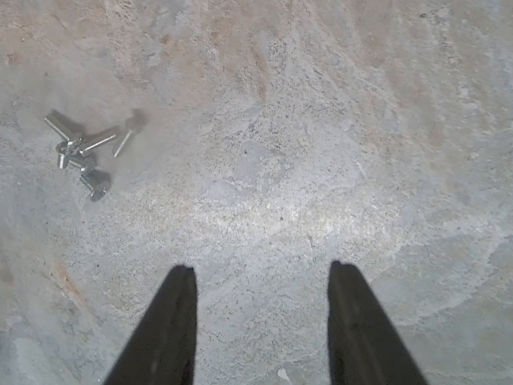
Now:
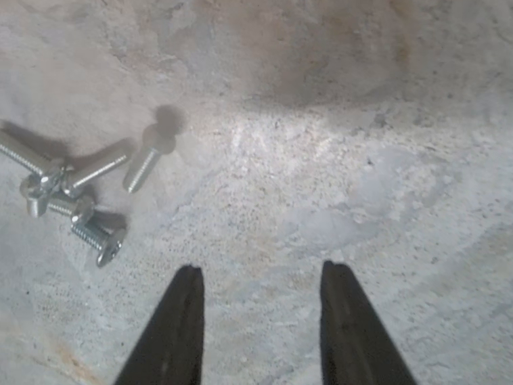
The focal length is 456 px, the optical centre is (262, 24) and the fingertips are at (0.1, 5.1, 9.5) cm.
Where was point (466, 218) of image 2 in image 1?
[297, 192]
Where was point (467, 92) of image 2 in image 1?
[295, 115]
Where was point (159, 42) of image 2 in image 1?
[141, 72]
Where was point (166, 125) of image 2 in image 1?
[138, 119]
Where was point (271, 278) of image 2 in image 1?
[189, 224]
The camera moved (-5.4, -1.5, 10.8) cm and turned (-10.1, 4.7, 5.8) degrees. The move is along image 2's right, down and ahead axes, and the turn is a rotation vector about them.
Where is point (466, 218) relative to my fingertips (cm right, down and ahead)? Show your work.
Same point in image 1: (297, 192)
Lens distortion: small
With the camera's turn undone = (297, 192) rotated by (10.1, -4.7, -5.8) degrees = (271, 103)
Shift in x = 271 - 466 = -195 px
Pixels from centre = 271 - 262 = 9 px
Depth = (focal length * move right - pixels from centre * move ahead) / shift = (456 * (-5.4) - 9 * 10.8) / (-195) = (-2462.4 - 97.2) / (-195) = -2559.6 / (-195) = 13.1 cm
Right of the camera ~ 5.9 cm
Down from the camera ~ 5.2 cm
Offset = (right, down, depth) - fingertips = (5.9, 5.2, 13.1) - (0.1, 5.1, 9.5) = (5.8, 0.1, 3.6) cm
Between the fingers? no
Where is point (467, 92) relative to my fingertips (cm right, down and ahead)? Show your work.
Same point in image 1: (295, 115)
Lens distortion: small
With the camera's turn undone = (295, 115) rotated by (10.1, -4.7, -5.8) degrees = (262, 32)
Shift in x = 262 - 467 = -205 px
Pixels from centre = 262 - 262 = 0 px
Depth = (focal length * move right - pixels from centre * move ahead) / shift = (456 * (-5.4) - 0 * 10.8) / (-205) = (-2462.4 - 0) / (-205) = -2462.4 / (-205) = 12.0 cm
Right of the camera = (x - centre x) * depth / focal length = (467 - 262) * 12.0 / 456 = 5.4 cm
Down from the camera = (y - centre y) * depth / focal length = (92 - 24) * 12.0 / 456 = 1.8 cm
Offset = (right, down, depth) - fingertips = (5.4, 1.8, 12.0) - (0.1, 5.1, 9.5) = (5.3, -3.3, 2.5) cm
Between the fingers? no
